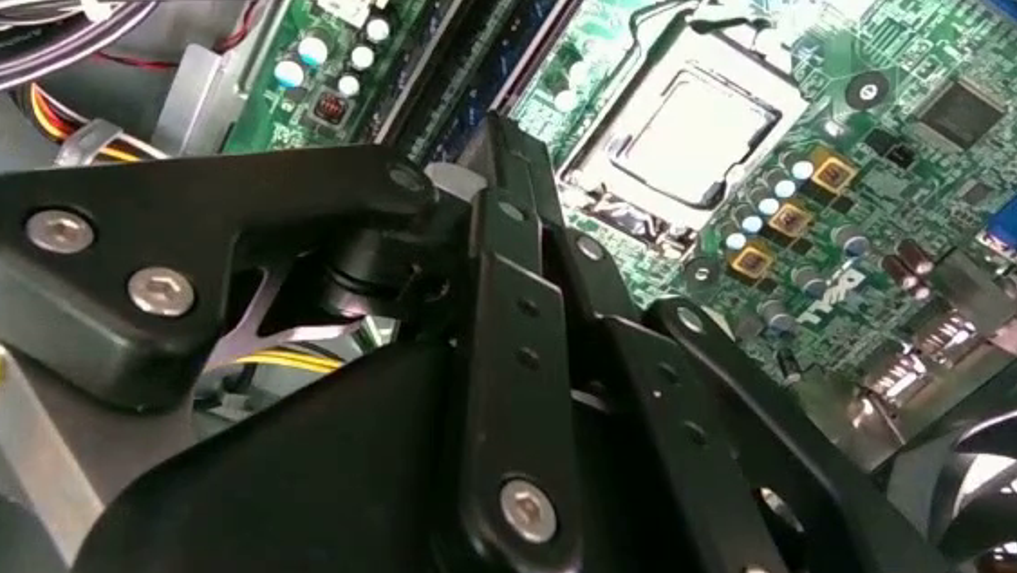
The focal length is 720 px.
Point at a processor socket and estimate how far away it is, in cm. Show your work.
Pixel: (703, 109)
Opposite edges: (610, 222), (743, 49)
Size in pixels = √((743 - 610)² + (222 - 49)²) = 218 px
Actual size ≈ 6.4 cm
Depth = focal length × actual size / size in pixels = 720 × 6.4 / 218 = 21.1 cm
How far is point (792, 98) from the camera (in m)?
0.201
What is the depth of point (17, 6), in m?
0.135
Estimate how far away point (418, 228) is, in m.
0.116
